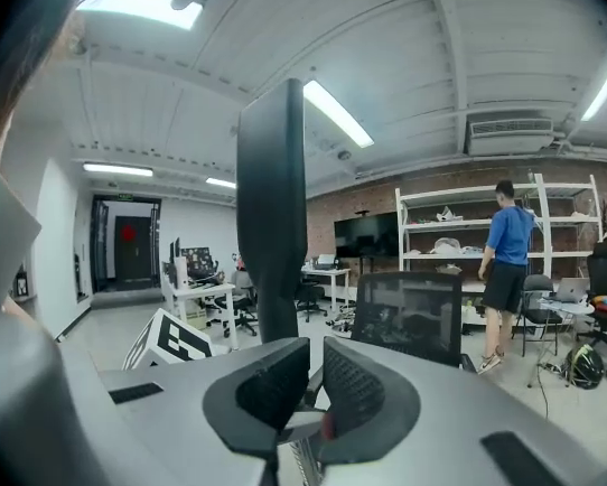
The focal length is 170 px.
1. How far does the camera sit from the surface at column 392, row 171 in metres? Round it.
3.0 meters from the camera.
2. Straight-line distance, the surface at column 411, row 230 to the surface at column 180, row 233 in metres? Round it.
About 5.7 meters, straight-line.
3. What distance is there between the surface at column 430, row 165 and the surface at column 391, row 165 in metres? Round it.
Around 0.8 meters, point to point.
4. Which sits in front relative to the camera, the surface at column 391, row 165 or the surface at column 180, row 233?
The surface at column 391, row 165 is the nearer one.
5. I want to know how far the surface at column 430, row 165 is from the camera. Use metres. Round it.
Its depth is about 2.5 meters.
6. Along the viewing direction, how far away is the surface at column 189, row 145 in metres? Round it.
I'd say 2.5 meters.
7. Determine the distance from the surface at column 430, row 152 to the surface at column 189, row 145. Use metres. Round it.
Around 4.4 meters.
8. So is the surface at column 411, row 230 further from the camera than 1 meter, would you say? Yes or no?
yes
